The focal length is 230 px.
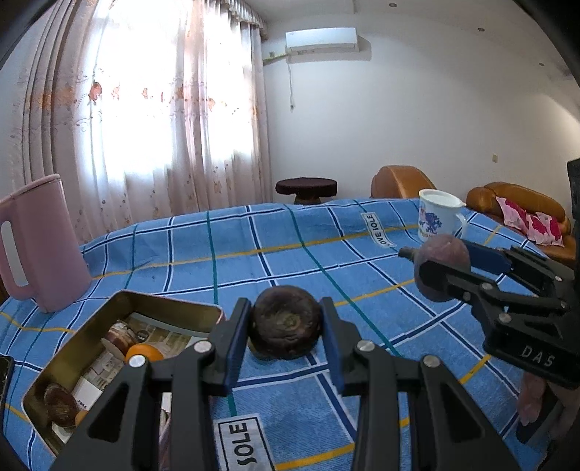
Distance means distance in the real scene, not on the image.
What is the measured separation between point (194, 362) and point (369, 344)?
0.065m

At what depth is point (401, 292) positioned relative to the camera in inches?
10.18

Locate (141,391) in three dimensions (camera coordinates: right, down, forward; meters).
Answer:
(-0.046, 0.048, 0.045)

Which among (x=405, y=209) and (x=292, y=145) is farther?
(x=292, y=145)

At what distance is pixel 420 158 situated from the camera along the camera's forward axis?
2.124m

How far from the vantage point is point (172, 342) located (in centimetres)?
19.0

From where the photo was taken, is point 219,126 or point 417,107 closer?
point 219,126

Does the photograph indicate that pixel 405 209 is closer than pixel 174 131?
Yes

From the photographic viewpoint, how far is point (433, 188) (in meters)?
1.191

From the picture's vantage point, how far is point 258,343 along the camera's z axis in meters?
0.098

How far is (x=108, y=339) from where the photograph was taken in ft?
0.475

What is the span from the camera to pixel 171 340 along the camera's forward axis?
19.3 cm

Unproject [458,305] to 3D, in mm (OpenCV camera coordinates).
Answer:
(215, 85, 215)

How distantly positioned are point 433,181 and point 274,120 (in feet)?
6.453

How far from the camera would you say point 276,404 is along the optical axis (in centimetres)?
13.7

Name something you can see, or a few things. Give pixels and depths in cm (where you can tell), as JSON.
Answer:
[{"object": "open metal tin", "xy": [89, 339]}, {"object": "pink jug", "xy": [37, 249]}, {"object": "dark wrinkled passion fruit", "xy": [287, 326], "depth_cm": 9.8}]

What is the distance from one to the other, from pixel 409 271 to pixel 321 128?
2.367m

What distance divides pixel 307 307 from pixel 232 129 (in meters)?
2.051
